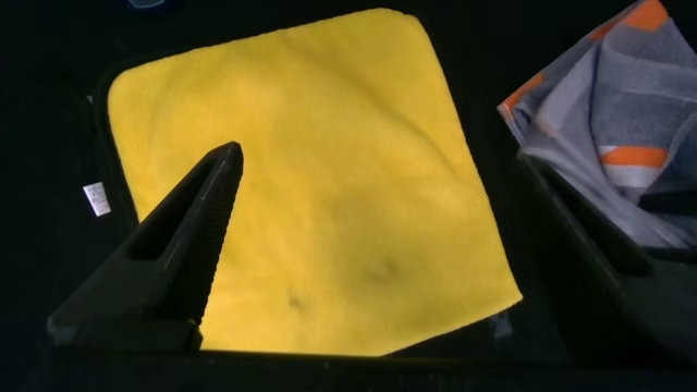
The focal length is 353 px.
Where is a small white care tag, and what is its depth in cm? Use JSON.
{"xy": [96, 196], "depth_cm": 26.5}
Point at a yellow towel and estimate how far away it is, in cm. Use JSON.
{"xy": [316, 186], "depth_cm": 27.7}
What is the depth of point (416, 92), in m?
0.280
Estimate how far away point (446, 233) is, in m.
0.280
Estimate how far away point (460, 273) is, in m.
0.281
